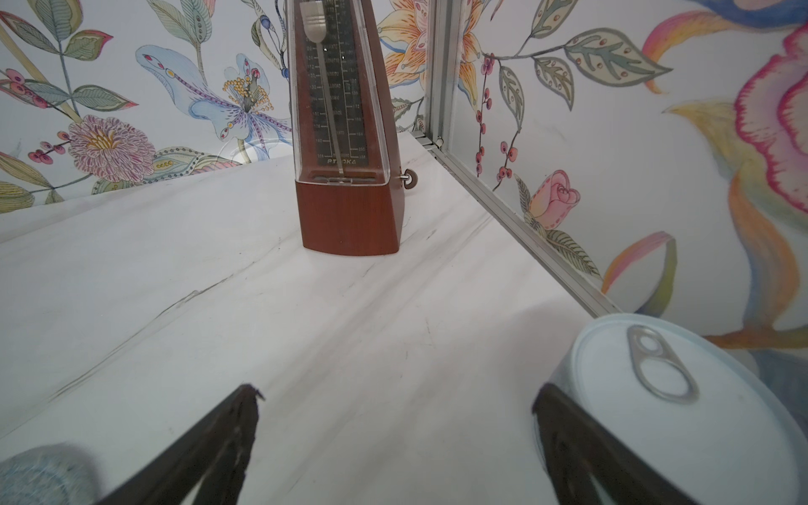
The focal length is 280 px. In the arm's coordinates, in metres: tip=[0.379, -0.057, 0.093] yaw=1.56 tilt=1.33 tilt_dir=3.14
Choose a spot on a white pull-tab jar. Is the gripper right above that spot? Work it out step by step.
White pull-tab jar: at (682, 415)
Where the gripper would land: (396, 470)
Error right in the picture ≈ 0.112 m
Error up in the picture ≈ 0.001 m
Picture right, in the arm's axes = (cos(yaw), sin(yaw)) = (cos(1.56), sin(1.56)) = (0.011, 1.000)
Picture up, in the arm's axes = (-sin(yaw), cos(yaw)) = (-1.000, 0.011)
Move = error right * picture right + error up * picture up = 0.112 * (0.011, 1.000) + 0.001 * (-1.000, 0.011) = (0.000, 0.112) m
New position = tip + move = (0.379, -0.057) + (0.000, 0.112) = (0.379, 0.055) m
Length of the move = sqrt(0.000^2 + 0.112^2) = 0.112 m
Lined up (within 0.02 m)? 0.112 >= 0.02, so no
